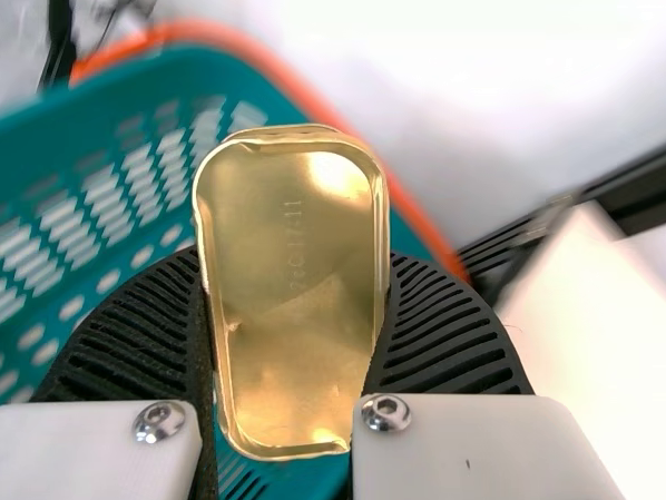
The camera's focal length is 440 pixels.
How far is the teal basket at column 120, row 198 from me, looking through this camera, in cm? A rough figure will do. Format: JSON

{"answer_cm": 35}

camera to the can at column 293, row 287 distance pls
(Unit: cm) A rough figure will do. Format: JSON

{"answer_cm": 11}

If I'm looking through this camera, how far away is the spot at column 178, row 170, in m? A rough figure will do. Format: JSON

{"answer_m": 0.39}

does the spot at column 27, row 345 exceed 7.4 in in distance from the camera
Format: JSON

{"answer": true}

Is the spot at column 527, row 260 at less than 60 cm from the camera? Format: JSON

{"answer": true}

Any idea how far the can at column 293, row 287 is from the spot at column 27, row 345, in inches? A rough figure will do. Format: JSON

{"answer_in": 14}

